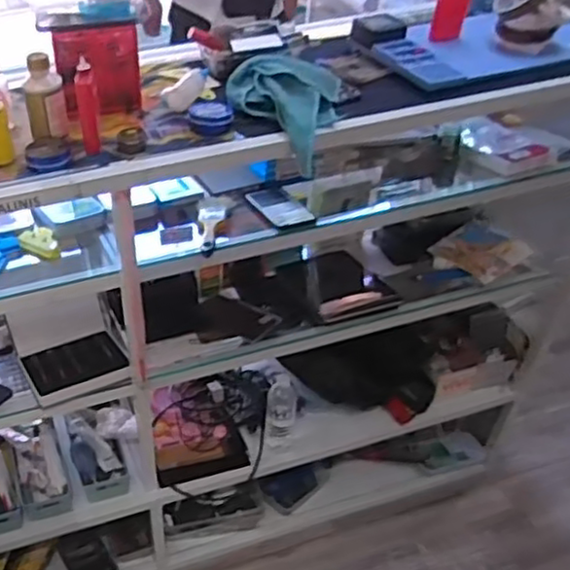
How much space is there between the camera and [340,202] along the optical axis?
1.54m

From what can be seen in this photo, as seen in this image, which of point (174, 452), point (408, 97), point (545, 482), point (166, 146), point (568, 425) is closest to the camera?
point (166, 146)

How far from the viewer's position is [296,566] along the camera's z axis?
1575mm

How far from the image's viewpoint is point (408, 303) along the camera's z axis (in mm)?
1501

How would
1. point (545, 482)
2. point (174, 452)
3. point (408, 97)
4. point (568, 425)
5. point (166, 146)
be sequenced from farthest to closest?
point (568, 425)
point (545, 482)
point (174, 452)
point (408, 97)
point (166, 146)

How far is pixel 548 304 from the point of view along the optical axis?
163.2 centimetres

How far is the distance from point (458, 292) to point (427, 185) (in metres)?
0.25

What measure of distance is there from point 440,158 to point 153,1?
50.98 inches

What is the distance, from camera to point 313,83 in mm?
1024

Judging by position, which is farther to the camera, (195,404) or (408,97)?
(195,404)

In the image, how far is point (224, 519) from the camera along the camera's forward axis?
158.4 cm

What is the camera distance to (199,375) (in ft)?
5.01

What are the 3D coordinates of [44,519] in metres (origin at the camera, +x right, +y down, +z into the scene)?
(-0.491, 0.480, 1.285)

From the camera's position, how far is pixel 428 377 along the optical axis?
1613 millimetres

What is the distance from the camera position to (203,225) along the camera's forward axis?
115.8cm

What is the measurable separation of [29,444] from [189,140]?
751 mm

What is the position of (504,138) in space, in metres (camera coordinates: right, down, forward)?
(0.397, -0.268, 1.436)

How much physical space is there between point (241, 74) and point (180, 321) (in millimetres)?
572

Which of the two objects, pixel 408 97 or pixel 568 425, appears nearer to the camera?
pixel 408 97

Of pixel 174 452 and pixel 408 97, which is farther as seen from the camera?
pixel 174 452

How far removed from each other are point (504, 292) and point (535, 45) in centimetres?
60.5

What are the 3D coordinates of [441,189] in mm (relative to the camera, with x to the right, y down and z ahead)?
(289, -180, 1449)

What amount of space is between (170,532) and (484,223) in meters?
0.98
